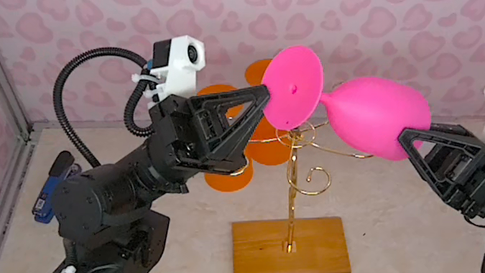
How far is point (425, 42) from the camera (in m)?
1.108
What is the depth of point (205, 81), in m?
1.180
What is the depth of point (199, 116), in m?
0.515
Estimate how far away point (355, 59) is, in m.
1.137
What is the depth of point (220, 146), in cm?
49.9
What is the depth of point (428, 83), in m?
1.188
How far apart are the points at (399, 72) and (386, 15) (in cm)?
15.2
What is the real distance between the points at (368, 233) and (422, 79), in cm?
38.0
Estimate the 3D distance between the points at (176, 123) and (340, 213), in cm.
62.0
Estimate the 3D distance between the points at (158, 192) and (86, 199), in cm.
8.9
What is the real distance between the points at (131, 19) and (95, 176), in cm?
64.7
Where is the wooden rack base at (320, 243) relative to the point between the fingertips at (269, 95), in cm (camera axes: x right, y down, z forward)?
11.2, 20.8, 50.7
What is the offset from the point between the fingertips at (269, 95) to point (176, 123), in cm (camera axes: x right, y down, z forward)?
-8.7, 2.5, 0.9
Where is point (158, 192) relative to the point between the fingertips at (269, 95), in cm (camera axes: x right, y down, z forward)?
-11.2, 9.2, 5.7
